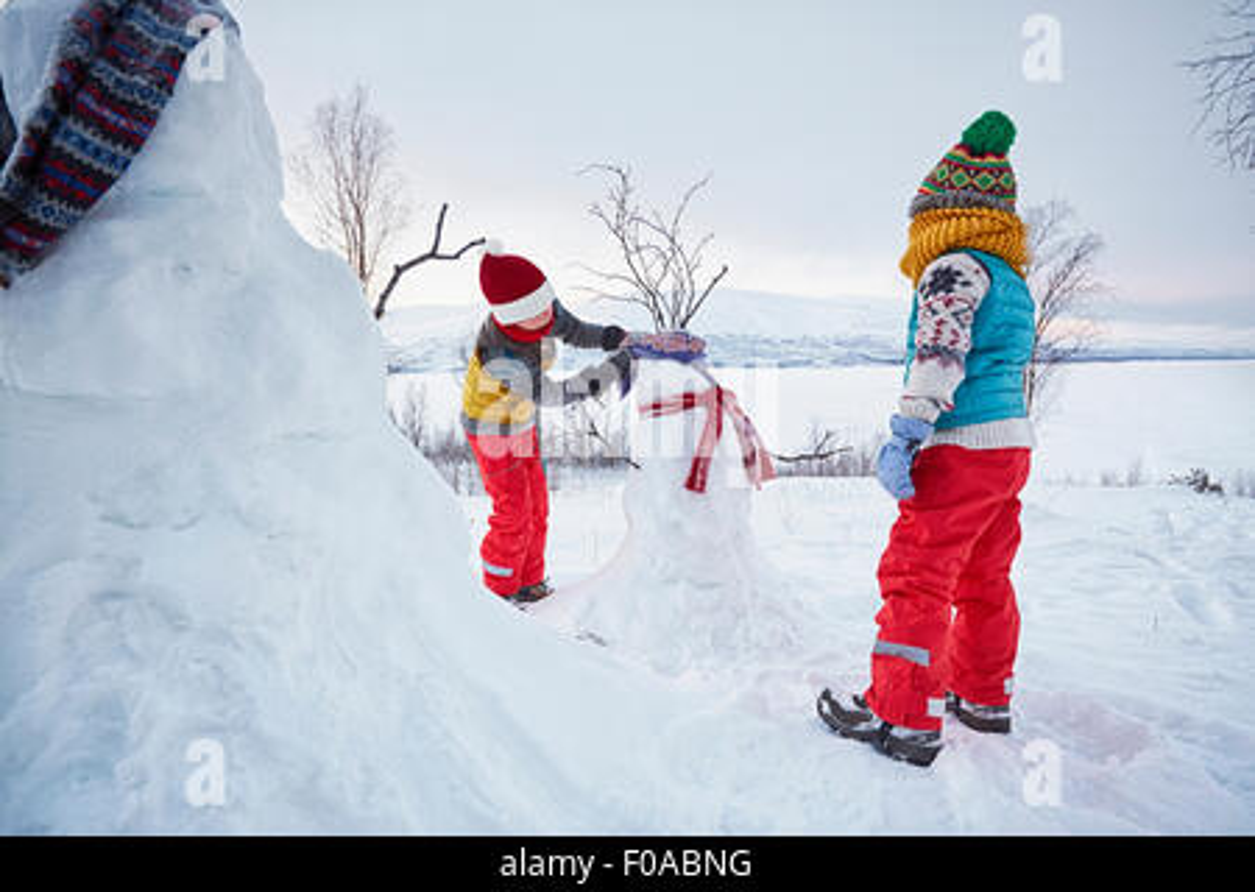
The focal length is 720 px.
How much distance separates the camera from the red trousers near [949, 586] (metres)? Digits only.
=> 1.340
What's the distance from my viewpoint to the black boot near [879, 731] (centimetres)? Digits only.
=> 134.6
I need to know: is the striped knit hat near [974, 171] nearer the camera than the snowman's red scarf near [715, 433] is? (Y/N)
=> Y
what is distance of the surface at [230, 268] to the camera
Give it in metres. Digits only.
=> 1.076
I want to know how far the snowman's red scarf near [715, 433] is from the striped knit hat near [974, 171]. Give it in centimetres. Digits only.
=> 86.1
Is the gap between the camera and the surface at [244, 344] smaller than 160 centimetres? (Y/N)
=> Y
